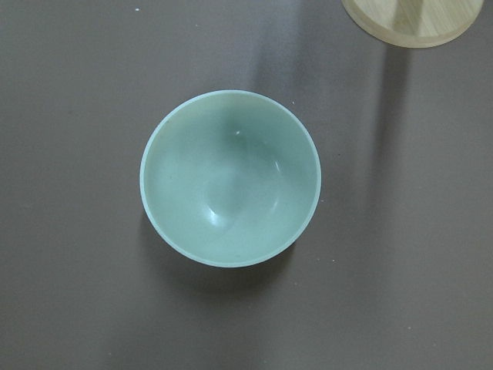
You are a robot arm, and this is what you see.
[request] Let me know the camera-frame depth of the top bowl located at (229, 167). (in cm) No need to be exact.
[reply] Approximately 32 centimeters.
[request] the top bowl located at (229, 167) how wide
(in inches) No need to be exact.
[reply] Around 5 inches, I'd say.
